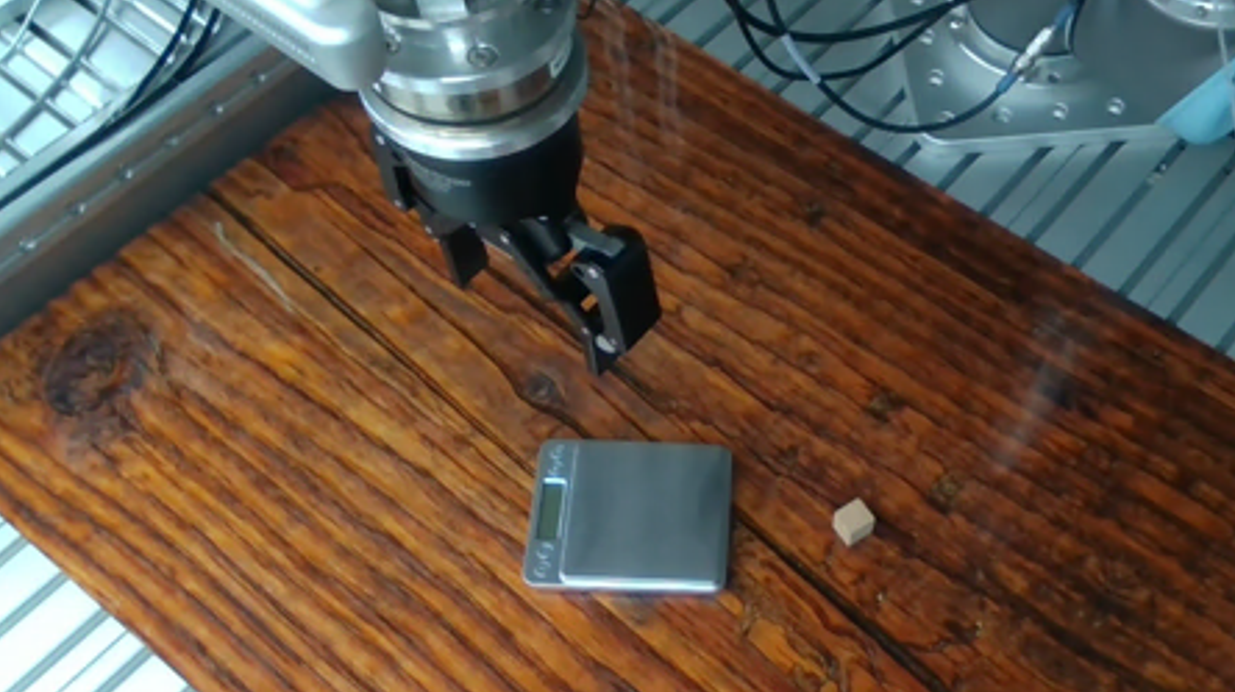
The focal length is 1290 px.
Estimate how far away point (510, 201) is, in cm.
52.2
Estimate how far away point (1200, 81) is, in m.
0.86
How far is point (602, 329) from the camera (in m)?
0.59
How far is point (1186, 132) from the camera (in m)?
0.90
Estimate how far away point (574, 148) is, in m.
0.54
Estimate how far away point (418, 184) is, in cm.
52.8
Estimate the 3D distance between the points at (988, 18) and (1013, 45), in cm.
2.9
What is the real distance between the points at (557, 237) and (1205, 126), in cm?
52.4
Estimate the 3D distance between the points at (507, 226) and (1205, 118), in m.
0.53
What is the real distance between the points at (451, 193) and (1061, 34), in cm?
57.4
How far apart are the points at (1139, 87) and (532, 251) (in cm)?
52.2
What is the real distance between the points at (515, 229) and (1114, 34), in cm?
52.0
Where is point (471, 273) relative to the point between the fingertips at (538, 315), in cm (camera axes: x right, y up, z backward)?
-3.6, 2.2, -1.1
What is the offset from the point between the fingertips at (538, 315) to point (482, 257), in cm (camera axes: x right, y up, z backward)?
-3.1, 3.1, -1.1
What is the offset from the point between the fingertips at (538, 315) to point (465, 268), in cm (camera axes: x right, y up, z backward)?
-3.7, 2.4, -0.4
